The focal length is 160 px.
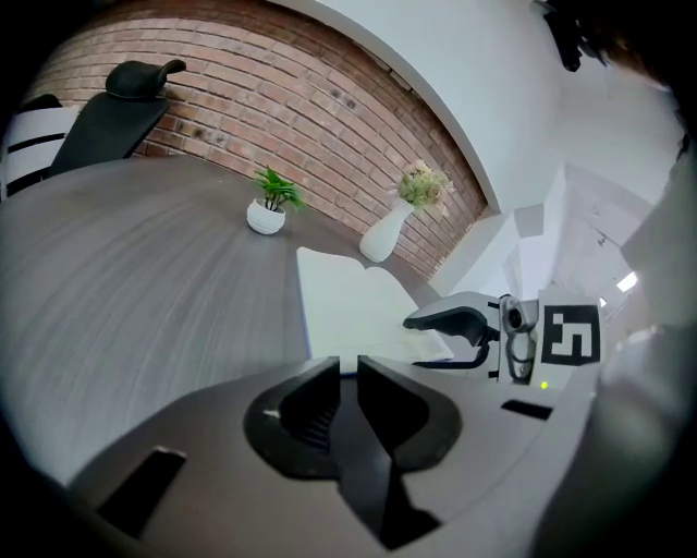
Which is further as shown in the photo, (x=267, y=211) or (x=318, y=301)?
(x=267, y=211)

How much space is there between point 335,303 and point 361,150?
66.3 centimetres

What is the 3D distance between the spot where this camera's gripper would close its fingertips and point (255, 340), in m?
0.085

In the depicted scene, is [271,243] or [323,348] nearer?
[323,348]

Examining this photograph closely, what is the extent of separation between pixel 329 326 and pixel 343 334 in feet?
0.057

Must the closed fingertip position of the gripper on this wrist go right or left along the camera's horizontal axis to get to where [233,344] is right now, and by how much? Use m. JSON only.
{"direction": "left", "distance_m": 0.096}

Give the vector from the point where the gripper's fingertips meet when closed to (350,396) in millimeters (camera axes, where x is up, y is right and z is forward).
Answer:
(-55, -8, 21)

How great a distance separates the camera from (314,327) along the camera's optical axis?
16.0cm

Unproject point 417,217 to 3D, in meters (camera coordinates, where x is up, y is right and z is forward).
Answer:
(0.330, 0.373, 0.843)

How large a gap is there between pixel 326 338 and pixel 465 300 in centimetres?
15.8

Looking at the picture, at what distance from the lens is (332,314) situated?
189 millimetres

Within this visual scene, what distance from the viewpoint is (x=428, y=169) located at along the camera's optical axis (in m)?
0.371

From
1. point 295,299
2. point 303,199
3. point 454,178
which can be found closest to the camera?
point 295,299

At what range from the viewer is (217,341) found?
0.098 m

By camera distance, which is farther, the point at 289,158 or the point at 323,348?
the point at 289,158

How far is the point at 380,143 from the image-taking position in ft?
1.877

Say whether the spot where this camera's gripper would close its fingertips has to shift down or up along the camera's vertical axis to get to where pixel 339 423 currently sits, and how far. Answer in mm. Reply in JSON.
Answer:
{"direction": "down", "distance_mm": 56}

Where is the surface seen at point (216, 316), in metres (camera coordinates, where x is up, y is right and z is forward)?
(-0.033, -0.110, 0.111)

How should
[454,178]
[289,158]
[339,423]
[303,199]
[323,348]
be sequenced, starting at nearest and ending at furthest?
[339,423]
[323,348]
[289,158]
[303,199]
[454,178]

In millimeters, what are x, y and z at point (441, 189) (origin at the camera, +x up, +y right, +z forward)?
(234, 243, 374)

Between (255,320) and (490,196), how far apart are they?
50.74 inches

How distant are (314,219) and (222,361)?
0.490m

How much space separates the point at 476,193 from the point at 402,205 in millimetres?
862

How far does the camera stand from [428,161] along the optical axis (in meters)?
0.668

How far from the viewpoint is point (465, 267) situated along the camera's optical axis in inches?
38.78

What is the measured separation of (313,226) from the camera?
446 mm

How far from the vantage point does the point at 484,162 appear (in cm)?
59.5
